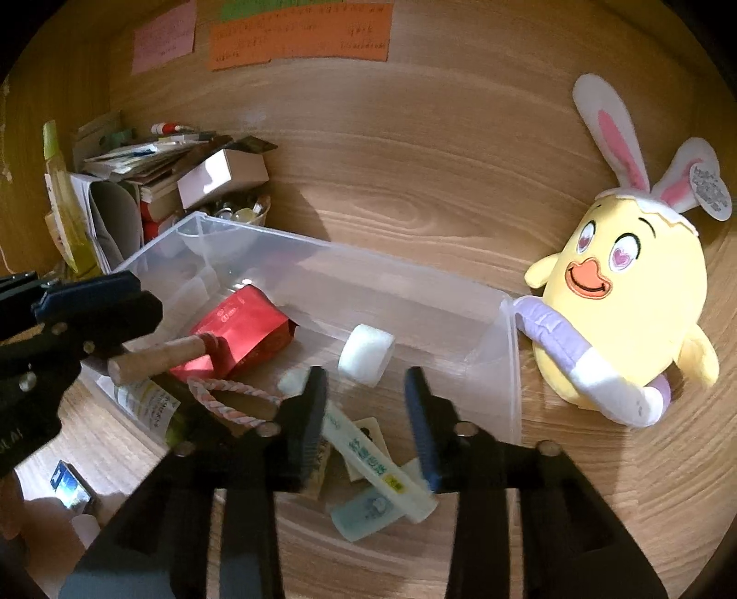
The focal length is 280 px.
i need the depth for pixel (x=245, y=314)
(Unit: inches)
7.6
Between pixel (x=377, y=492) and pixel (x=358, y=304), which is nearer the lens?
pixel (x=377, y=492)
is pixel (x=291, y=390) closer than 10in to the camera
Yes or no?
Yes.
